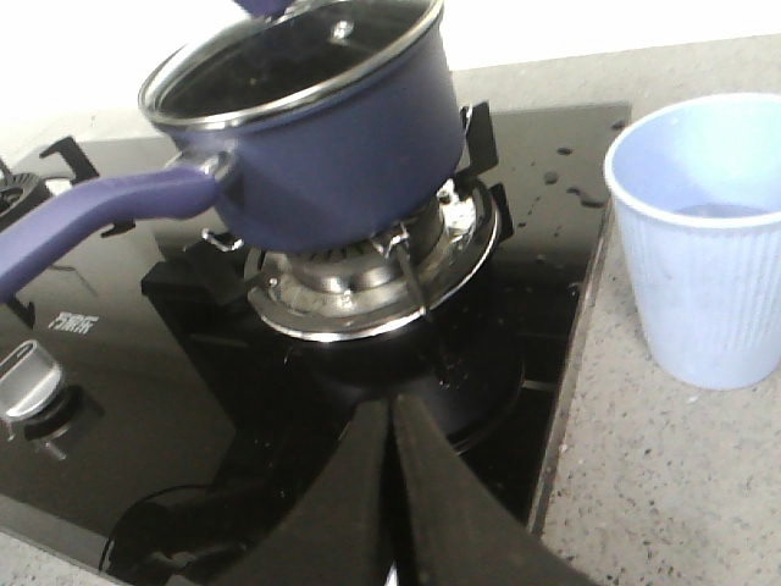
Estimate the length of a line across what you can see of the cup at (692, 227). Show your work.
Actual size ≈ 12.1 cm
Endpoints: (692, 100), (692, 383)
Apparent size = 383 - 100 = 283 px
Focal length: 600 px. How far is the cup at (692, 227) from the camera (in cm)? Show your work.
Distance from the camera = focal length × actual size / apparent size = 600 × 12.1 / 283 = 25.7 cm
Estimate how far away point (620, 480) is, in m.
0.249
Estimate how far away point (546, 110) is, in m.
0.475
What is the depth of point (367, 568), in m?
0.063
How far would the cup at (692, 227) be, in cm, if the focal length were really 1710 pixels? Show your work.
Distance from the camera = focal length × actual size / apparent size = 1710 × 12.1 / 283 = 73.1 cm
